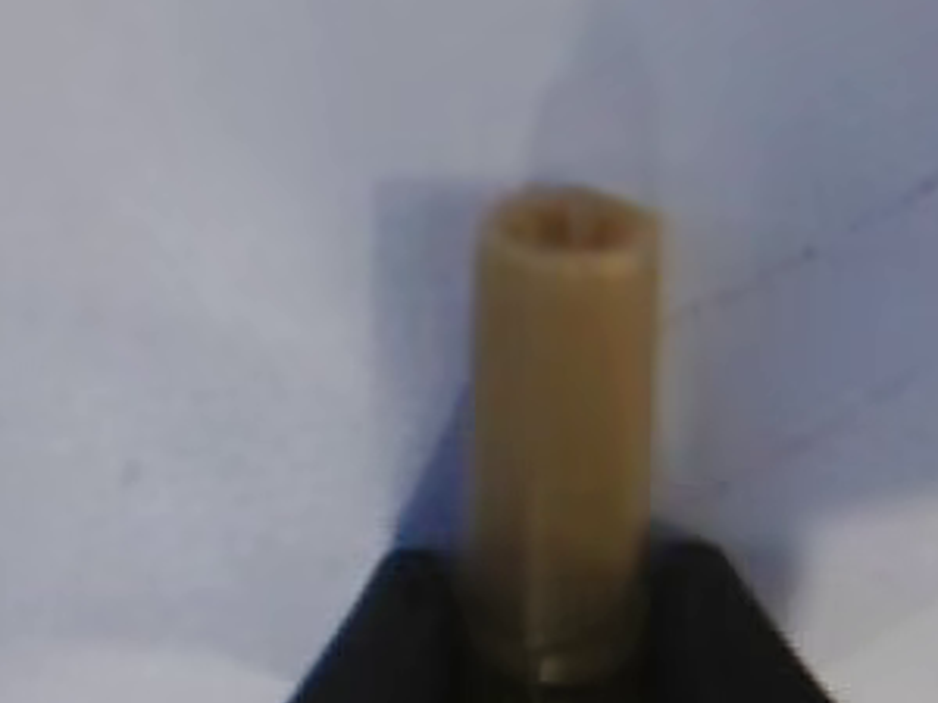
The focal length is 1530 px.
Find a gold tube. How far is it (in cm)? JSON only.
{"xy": [567, 267], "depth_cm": 9.7}
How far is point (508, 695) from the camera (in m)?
0.107
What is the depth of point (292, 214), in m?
0.109
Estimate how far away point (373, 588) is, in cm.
10.9
